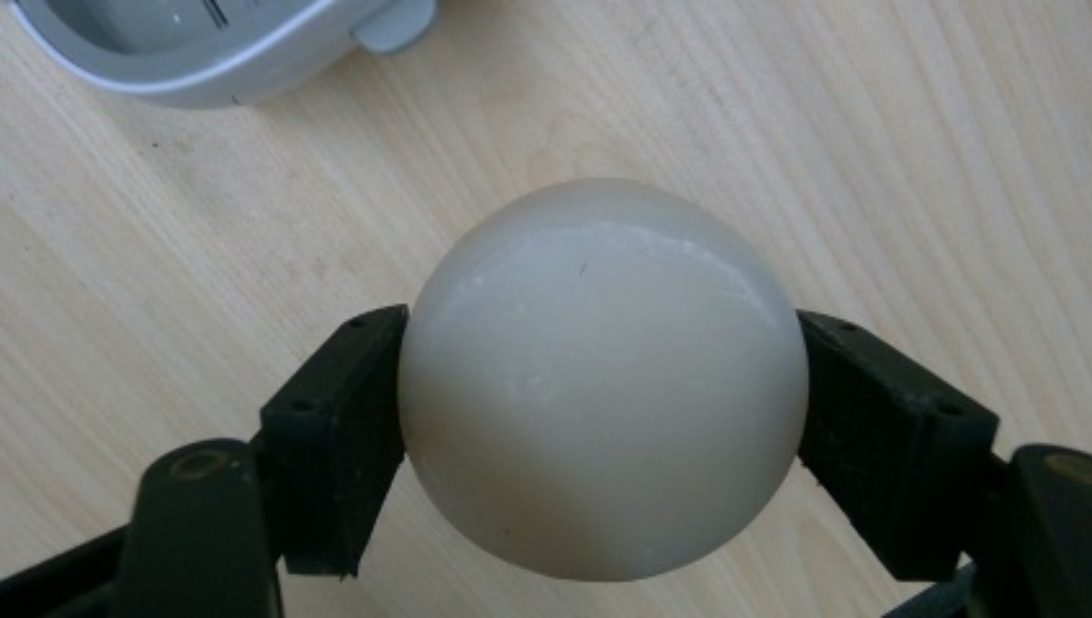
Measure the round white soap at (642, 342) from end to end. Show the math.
Real size ≈ 6.0 cm
Opposite edges: (458, 527), (742, 243)
Size in the image = sqrt((742 - 458)^2 + (527 - 243)^2) = 402 px
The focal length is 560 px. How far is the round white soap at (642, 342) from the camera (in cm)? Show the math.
Distance = focal length * real size / size in the image = 560 * 6.0 / 402 = 8.4 cm
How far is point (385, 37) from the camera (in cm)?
11.5
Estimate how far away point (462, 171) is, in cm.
17.2
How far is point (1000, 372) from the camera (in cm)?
20.2
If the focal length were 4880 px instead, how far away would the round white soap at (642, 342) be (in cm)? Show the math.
Distance = focal length * real size / size in the image = 4880 * 6.0 / 402 = 72.8 cm
